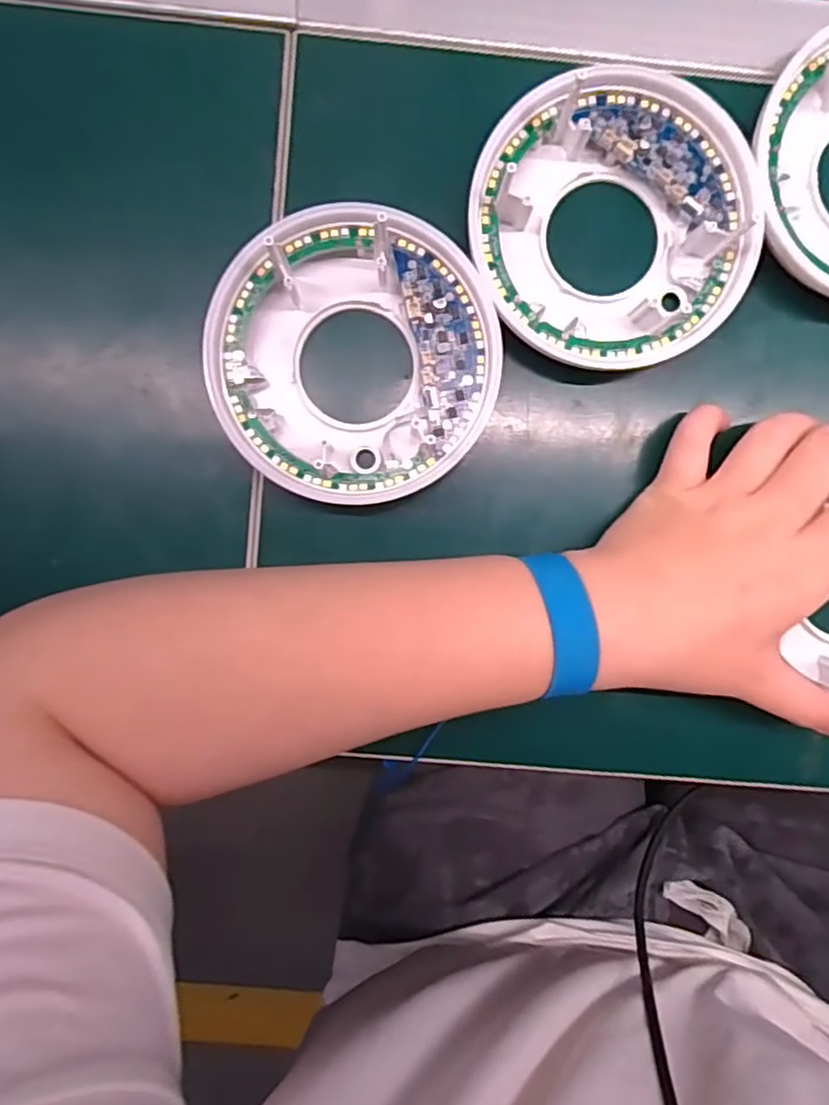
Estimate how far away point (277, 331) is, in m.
0.279
